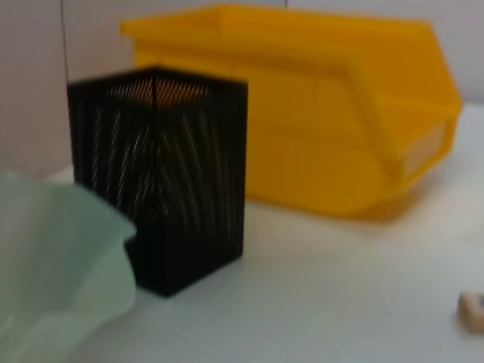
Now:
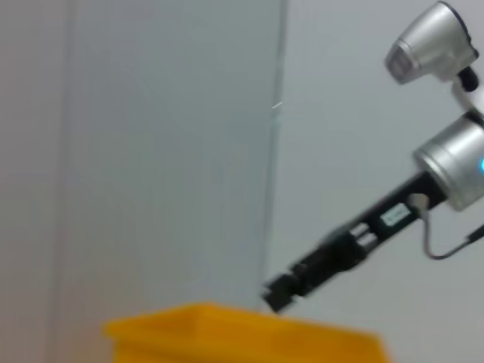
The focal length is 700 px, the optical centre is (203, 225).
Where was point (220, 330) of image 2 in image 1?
[253, 25]
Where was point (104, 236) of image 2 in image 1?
out of view
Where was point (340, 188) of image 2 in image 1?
out of view
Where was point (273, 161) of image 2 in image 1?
out of view
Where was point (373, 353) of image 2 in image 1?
[428, 36]
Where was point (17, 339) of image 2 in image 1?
[31, 37]
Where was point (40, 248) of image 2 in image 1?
out of view
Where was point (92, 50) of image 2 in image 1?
out of view
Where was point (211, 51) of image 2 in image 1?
out of view
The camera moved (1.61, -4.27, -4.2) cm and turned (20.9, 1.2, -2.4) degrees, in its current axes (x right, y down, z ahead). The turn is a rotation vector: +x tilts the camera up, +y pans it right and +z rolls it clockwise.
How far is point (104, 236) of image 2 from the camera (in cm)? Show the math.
Match in image 1: out of view, so can't triangulate
Depth ≈ 65.3 cm
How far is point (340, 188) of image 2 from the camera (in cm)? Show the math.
Match in image 1: out of view, so can't triangulate
Depth ≈ 90.1 cm
